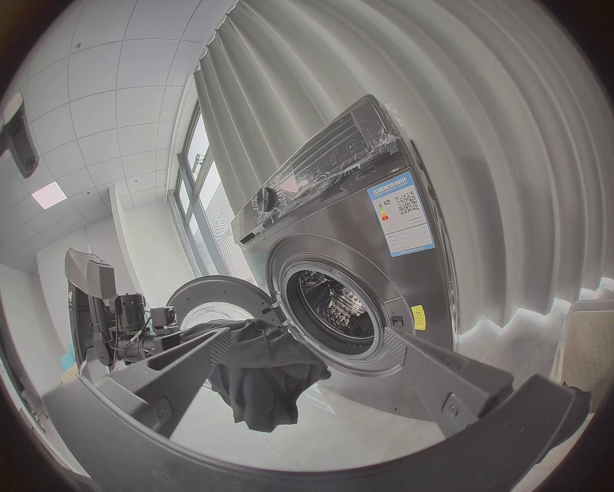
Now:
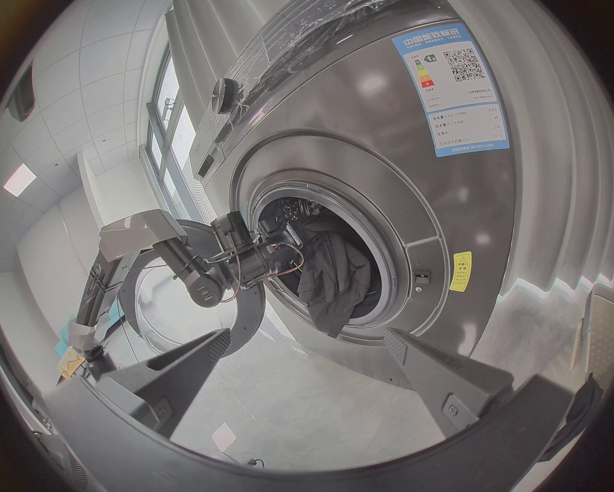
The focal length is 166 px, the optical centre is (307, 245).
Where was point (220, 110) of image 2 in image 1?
[265, 210]
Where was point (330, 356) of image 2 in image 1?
[343, 393]
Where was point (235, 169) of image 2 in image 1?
[272, 247]
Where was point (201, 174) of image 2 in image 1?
[243, 242]
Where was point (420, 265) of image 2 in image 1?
[394, 314]
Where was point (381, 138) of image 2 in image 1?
[362, 245]
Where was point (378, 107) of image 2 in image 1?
[360, 229]
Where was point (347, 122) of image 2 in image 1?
[344, 235]
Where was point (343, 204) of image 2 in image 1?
[344, 278]
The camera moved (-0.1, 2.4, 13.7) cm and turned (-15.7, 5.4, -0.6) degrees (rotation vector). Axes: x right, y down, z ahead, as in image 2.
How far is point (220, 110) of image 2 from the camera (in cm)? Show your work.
Match in image 1: (265, 210)
Lens distortion: too large to triangulate
Estimated depth ≈ 19.2 cm
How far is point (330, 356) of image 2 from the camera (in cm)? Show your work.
Match in image 1: (343, 393)
Lens distortion: too large to triangulate
Estimated depth ≈ 52.7 cm
